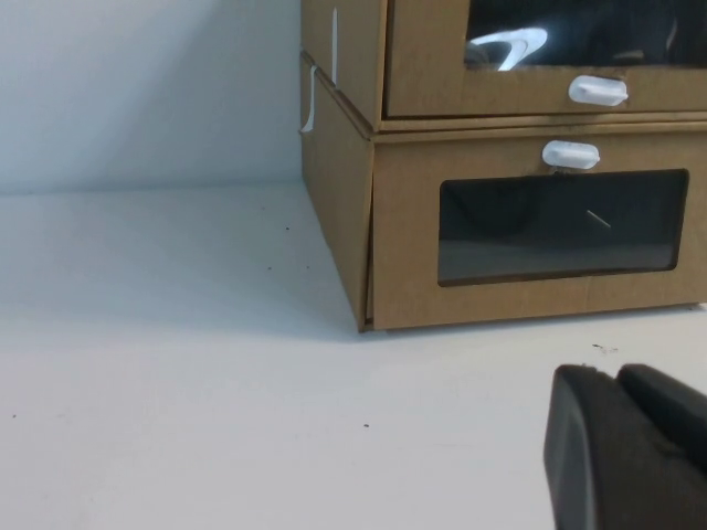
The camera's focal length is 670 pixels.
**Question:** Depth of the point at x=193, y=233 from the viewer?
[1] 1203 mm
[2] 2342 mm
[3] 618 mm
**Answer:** 3

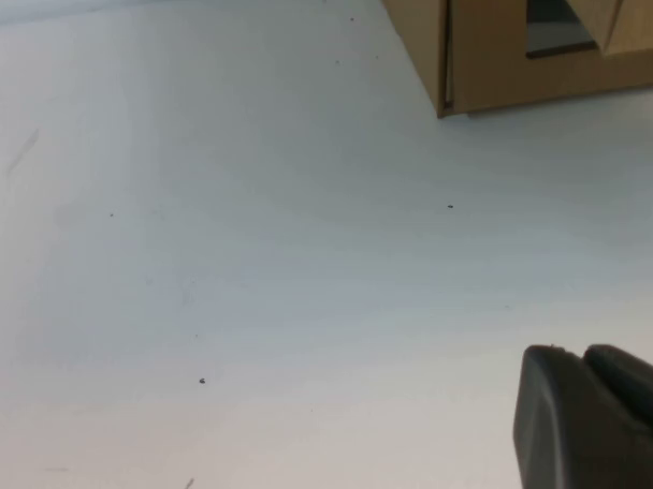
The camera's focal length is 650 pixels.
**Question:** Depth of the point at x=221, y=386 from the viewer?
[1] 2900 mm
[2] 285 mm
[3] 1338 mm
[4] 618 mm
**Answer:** 2

